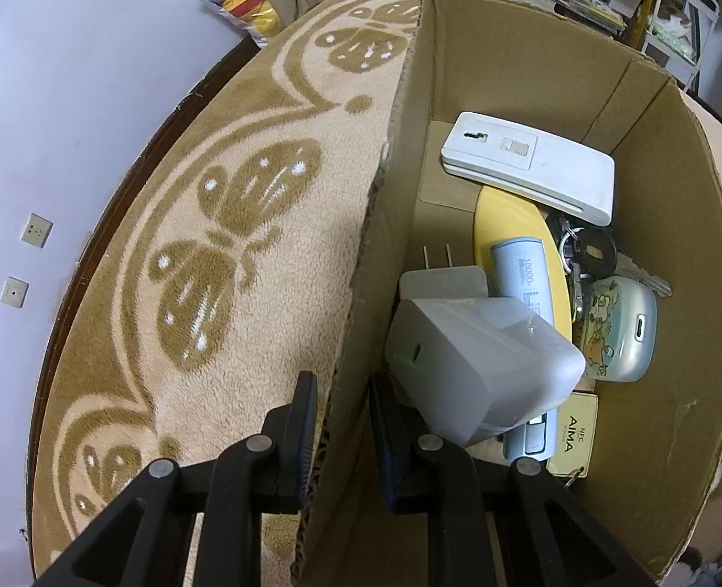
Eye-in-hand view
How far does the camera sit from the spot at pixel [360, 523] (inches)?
6.0
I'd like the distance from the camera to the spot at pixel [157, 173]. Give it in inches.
10.8
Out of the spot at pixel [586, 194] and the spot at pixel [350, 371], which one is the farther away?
spot at pixel [586, 194]
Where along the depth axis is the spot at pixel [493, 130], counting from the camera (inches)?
6.8
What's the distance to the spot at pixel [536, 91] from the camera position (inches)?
5.7
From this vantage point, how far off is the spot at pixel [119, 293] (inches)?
9.4
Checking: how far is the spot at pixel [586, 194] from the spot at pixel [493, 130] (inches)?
2.8
